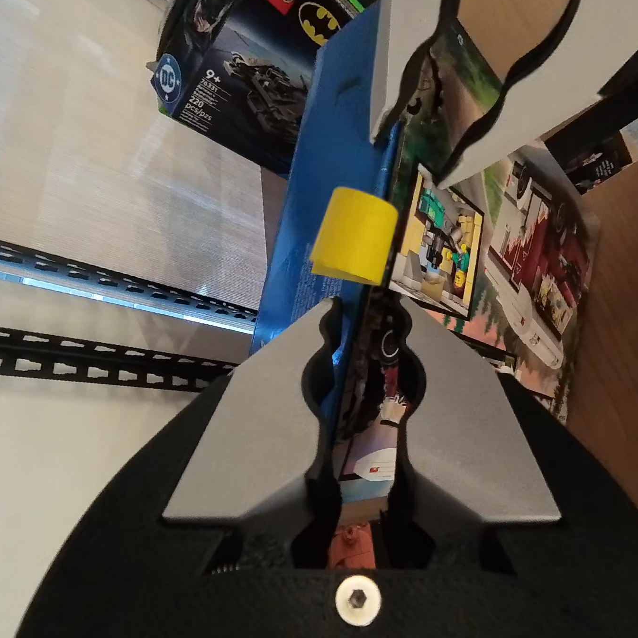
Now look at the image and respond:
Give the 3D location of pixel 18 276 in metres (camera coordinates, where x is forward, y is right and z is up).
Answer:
(0.477, -0.325, 0.046)

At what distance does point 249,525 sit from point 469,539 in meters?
0.036

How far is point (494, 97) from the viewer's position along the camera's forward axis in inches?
7.40

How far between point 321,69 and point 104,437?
43.4 centimetres

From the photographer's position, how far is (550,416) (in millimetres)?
76

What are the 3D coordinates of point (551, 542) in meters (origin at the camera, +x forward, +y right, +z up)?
(0.054, 0.037, -0.035)

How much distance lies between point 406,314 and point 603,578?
8.0 centimetres

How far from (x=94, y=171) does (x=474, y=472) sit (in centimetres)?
67.7

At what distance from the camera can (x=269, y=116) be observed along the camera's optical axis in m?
0.446

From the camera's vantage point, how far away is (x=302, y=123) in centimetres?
21.6

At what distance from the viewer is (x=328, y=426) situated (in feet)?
0.475

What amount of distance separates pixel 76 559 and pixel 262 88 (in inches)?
17.67

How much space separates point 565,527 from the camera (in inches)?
2.19

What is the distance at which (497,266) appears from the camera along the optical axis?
0.200 meters

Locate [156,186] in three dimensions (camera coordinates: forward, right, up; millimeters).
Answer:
(662, -250, 210)

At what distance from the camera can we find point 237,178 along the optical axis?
2.633 ft

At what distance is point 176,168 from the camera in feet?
2.318

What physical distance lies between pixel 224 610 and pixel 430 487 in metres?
0.036
